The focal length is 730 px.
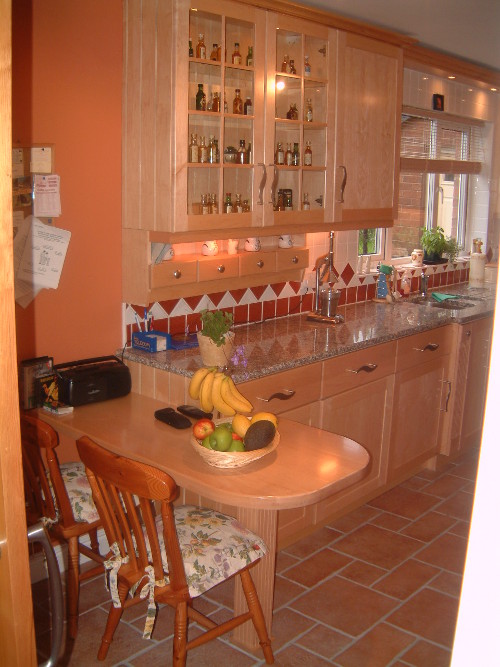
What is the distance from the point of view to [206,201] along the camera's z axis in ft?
10.5

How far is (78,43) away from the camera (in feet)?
9.72

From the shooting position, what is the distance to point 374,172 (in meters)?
4.12

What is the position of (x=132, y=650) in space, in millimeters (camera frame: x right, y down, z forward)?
(-433, 1168, 2695)

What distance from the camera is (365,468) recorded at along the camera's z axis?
234 cm

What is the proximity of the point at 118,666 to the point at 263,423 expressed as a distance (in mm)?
1075

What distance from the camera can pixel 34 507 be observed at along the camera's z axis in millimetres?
2732

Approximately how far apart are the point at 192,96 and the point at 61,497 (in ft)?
5.52

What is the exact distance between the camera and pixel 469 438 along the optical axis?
4.74 meters

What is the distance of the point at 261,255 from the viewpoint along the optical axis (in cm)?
367

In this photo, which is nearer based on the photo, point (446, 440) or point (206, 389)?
point (206, 389)

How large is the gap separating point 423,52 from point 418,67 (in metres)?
0.16

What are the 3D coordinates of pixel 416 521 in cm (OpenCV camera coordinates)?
(86, 97, 379)

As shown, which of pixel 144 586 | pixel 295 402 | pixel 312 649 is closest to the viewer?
pixel 144 586

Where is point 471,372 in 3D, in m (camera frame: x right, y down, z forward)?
(1.39, 0.24, 4.59)

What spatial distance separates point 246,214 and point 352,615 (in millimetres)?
1785

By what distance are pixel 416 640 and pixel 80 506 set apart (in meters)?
1.38

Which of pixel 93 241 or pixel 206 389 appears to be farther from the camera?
pixel 93 241

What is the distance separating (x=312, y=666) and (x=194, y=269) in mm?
1715

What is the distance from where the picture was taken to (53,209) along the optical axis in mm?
2979

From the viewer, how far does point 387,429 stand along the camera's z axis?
3.97 metres

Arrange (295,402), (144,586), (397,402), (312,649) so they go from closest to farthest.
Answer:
1. (144,586)
2. (312,649)
3. (295,402)
4. (397,402)

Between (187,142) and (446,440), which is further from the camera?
(446,440)
